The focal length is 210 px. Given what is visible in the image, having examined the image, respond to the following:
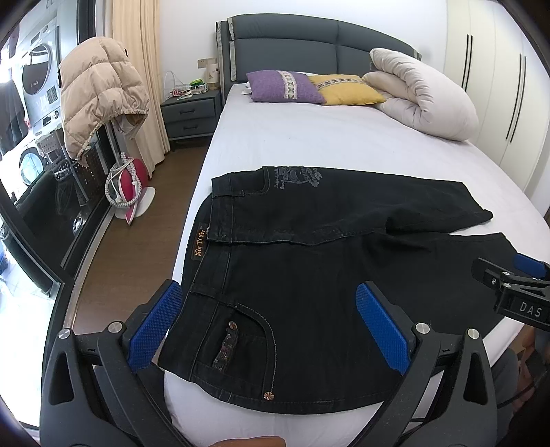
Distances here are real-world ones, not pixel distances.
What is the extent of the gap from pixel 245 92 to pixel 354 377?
1.41 m

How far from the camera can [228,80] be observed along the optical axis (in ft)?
4.69

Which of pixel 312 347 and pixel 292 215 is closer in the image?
pixel 312 347

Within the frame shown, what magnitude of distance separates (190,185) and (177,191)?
0.09 m

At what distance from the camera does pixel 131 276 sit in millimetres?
844

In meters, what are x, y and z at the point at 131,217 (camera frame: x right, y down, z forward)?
(-0.764, -0.039, 1.016)

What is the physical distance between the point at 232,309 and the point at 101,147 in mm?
1535

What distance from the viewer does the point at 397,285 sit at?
9.74 inches

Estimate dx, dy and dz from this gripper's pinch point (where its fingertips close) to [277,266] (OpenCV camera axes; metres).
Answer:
(0.012, 0.020, 0.143)

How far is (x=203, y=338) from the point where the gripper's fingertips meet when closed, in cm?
12.7

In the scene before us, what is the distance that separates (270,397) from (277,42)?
1.97 meters

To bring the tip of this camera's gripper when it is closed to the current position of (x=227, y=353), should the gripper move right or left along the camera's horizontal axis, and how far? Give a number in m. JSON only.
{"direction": "left", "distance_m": 0.042}

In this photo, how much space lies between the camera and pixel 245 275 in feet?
0.86

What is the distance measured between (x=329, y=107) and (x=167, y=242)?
1.09m

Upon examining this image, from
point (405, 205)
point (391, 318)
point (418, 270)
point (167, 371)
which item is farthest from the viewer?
point (405, 205)

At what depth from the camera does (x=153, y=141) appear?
1.30 meters

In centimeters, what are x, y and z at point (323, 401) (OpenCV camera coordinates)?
(5.6, 17.9, 15.5)

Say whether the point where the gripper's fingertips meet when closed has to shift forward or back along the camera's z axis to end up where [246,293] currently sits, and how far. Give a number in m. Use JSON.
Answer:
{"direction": "forward", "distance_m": 0.114}

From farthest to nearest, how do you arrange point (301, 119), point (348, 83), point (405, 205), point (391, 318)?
point (348, 83), point (301, 119), point (405, 205), point (391, 318)

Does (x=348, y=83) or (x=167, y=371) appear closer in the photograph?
(x=167, y=371)

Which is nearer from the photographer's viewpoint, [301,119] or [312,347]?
[312,347]

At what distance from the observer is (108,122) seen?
2.462 ft

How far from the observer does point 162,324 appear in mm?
83

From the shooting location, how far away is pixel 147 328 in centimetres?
7.0

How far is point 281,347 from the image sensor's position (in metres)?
0.20

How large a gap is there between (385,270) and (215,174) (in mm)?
401

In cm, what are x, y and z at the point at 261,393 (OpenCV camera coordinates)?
(-0.7, 16.6, 16.1)
